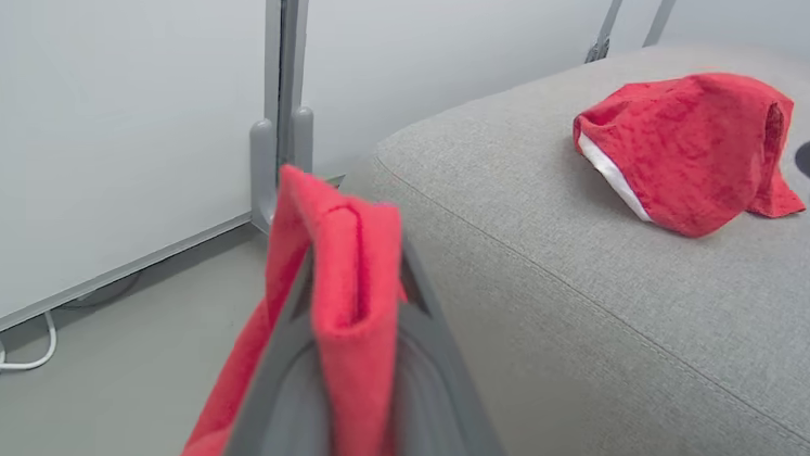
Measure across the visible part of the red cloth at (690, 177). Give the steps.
True span ≈ 13.4 cm
Opposite edges: (677, 79), (699, 236)
Apparent span = √((699 − 677)² + (236 − 79)²) = 159 px
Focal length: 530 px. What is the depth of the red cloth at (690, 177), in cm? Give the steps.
Distance = focal length × true span ÷ apparent span = 530 × 13.4 ÷ 159 = 44.7 cm
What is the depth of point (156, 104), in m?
0.661
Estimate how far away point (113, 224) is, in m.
0.698
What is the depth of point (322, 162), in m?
0.954
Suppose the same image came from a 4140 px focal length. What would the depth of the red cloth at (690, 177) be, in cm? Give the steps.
Distance = focal length × true span ÷ apparent span = 4140 × 13.4 ÷ 159 = 348.9 cm
